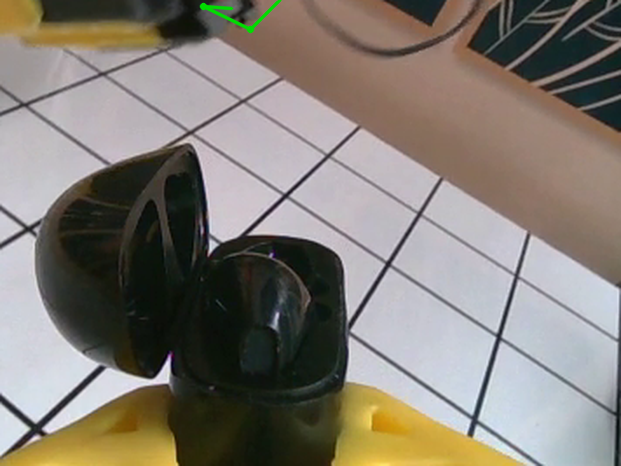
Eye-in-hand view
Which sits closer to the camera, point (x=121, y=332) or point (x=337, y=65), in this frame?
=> point (x=121, y=332)
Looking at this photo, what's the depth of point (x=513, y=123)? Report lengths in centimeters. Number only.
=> 74.5
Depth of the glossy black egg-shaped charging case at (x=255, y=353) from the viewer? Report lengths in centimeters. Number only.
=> 7.5
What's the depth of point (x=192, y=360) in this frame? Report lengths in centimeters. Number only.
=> 7.6
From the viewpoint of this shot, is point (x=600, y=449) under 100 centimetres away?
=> yep
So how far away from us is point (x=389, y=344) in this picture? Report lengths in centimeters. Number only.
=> 49.7
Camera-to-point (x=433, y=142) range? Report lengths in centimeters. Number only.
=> 78.2
